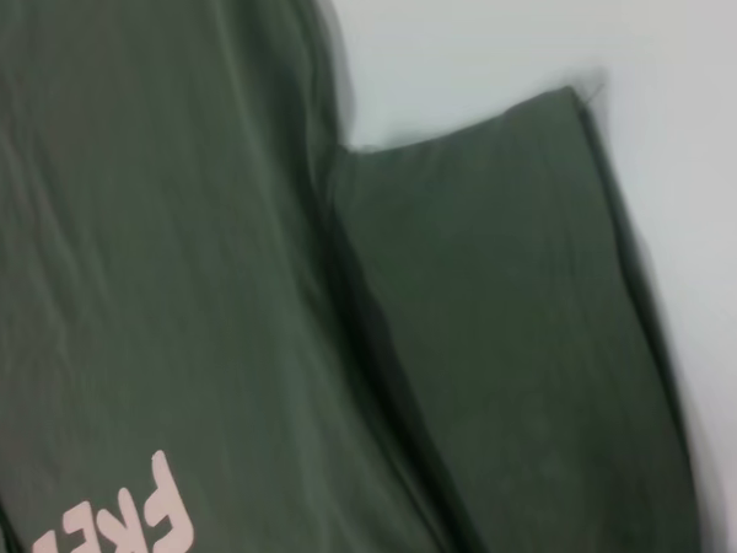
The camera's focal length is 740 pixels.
<question>Find the distance between the surface at (22, 76) and the camera. (in inches) Tell me briefly.</question>
<answer>Maybe 17.8 in.</answer>
<question>I want the one farther from the camera, the sleeve @ (504, 309) or the surface at (720, 132). Answer in a sentence.</question>
<answer>That's the sleeve @ (504, 309).</answer>
<question>Along the viewing direction, how far away is the surface at (305, 527), in inches? Answer in a sentence.</question>
<answer>I'd estimate 10.8 in.</answer>
